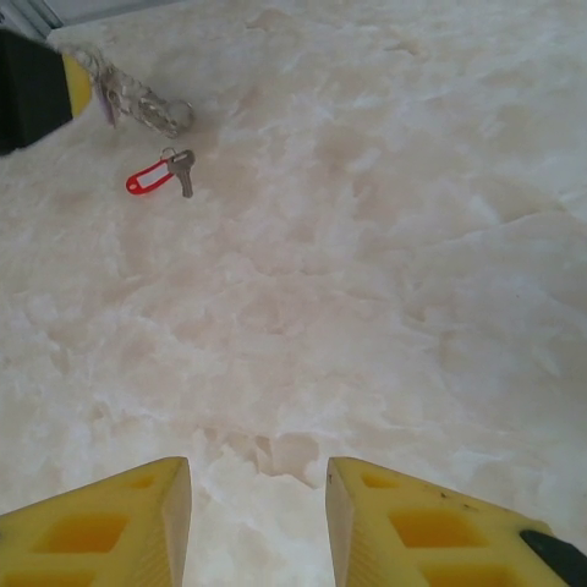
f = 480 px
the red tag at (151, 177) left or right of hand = left
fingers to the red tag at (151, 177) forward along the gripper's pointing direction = 36cm
